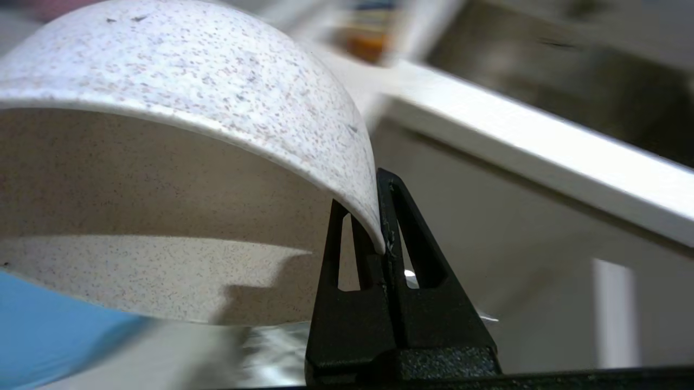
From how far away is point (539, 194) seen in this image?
417 millimetres

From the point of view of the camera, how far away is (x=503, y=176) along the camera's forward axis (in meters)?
0.430

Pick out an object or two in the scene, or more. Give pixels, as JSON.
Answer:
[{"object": "cream-white bowl", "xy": [179, 163]}]
